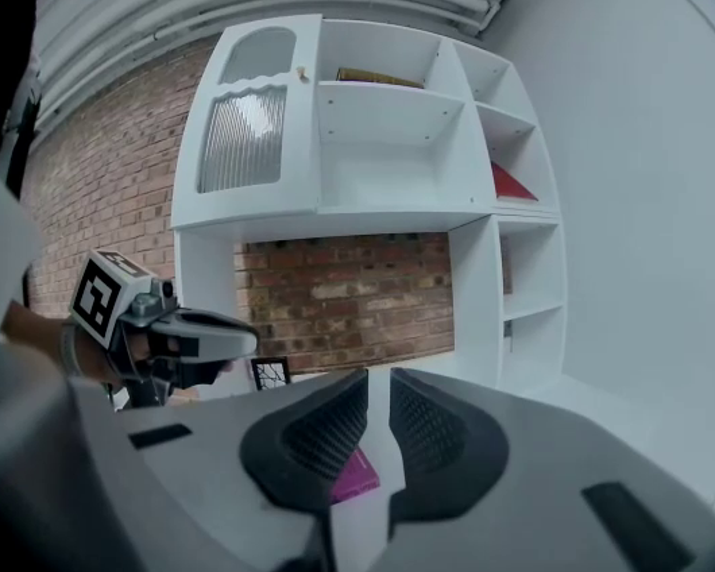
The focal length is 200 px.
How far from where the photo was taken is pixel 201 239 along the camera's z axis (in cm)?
42.4

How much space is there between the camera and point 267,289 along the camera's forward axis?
66.9cm

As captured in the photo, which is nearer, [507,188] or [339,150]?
[507,188]

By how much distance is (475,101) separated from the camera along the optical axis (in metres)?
0.37

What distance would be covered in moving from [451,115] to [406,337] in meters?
0.74

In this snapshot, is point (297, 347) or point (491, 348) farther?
point (297, 347)

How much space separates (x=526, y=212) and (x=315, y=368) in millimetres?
819

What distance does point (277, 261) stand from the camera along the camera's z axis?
0.66 meters

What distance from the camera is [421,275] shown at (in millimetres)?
706

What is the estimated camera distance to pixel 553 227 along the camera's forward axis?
16.86 inches

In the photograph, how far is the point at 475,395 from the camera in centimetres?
7.1

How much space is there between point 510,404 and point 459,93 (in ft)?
2.25

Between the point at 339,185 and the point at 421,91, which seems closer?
the point at 421,91

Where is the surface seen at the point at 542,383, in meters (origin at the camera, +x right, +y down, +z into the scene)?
(0.606, 0.343, 0.487)

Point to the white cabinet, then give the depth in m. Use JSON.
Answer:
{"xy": [397, 135], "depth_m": 0.549}

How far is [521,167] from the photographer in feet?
1.61

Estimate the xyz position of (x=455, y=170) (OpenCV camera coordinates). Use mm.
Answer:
(276, -333, 492)
